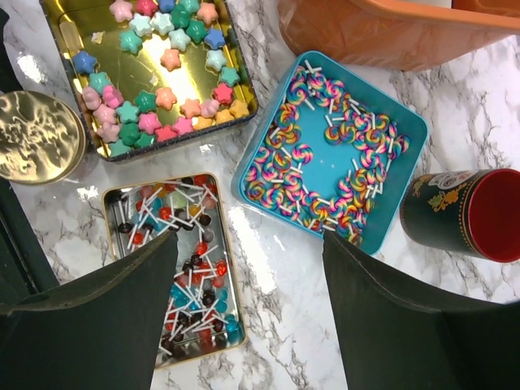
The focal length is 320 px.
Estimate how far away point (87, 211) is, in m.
0.350
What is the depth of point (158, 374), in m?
0.368
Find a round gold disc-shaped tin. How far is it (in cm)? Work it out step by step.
Location: (42, 133)
Edge pixels: (43, 94), (43, 183)
Size in the image = 183 − 94 = 89 px
Physical size ≈ 7.7 cm
Depth = focal length × physical size / size in the image = 320 × 7.7 / 89 = 27.7 cm
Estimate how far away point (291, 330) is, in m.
0.405
